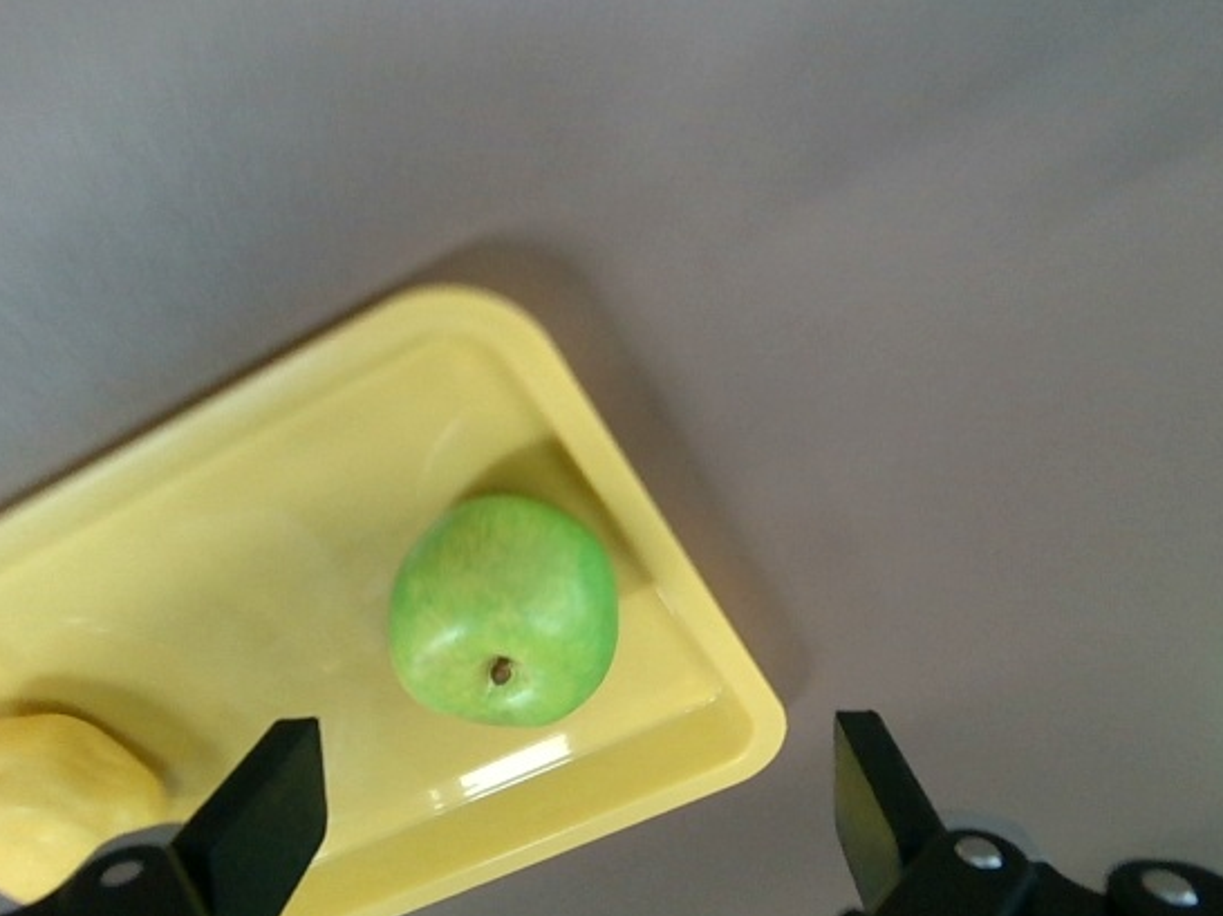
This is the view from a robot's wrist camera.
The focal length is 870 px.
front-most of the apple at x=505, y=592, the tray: the apple
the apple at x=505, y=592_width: 3.1 inches
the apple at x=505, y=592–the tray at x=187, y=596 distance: 6.2 inches
